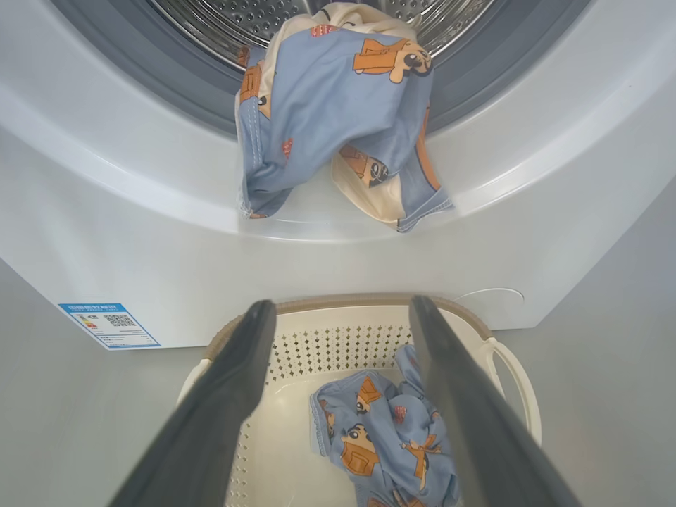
pixel (496,491) ↔ the steel drum seen at (226,21) distance: 13 inches.
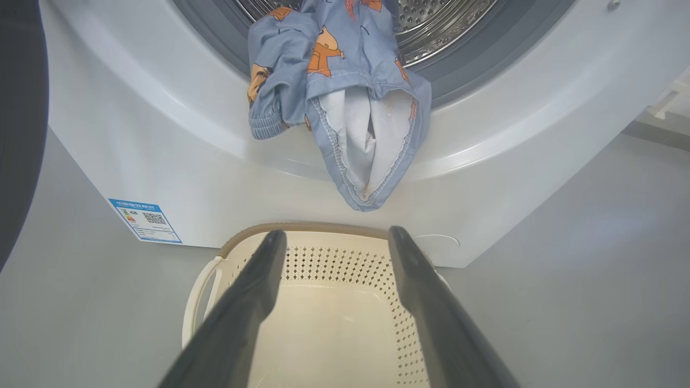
pixel (530,369) ↔ pixel (466,158) distance: 14 inches.
